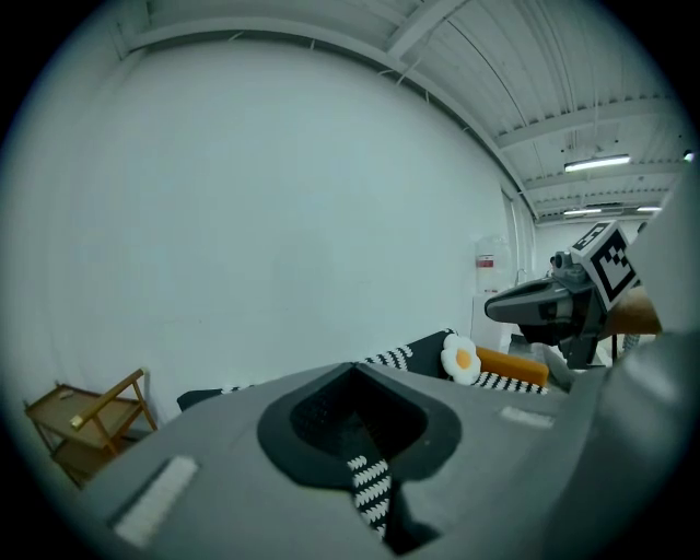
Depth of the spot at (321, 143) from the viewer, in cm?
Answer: As far as I can tell, the spot at (321, 143) is 62.8 cm from the camera.
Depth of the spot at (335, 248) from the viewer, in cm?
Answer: As far as I can tell, the spot at (335, 248) is 68.0 cm from the camera.
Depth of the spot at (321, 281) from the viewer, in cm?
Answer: As far as I can tell, the spot at (321, 281) is 65.7 cm from the camera.
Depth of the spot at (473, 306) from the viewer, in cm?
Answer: As far as I can tell, the spot at (473, 306) is 120.7 cm from the camera.
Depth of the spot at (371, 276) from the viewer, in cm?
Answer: As far as I can tell, the spot at (371, 276) is 76.1 cm from the camera.
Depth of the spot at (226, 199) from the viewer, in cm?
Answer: As far as I can tell, the spot at (226, 199) is 48.2 cm from the camera.
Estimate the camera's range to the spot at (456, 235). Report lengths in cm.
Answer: The distance from the camera to the spot at (456, 235) is 107.7 cm.
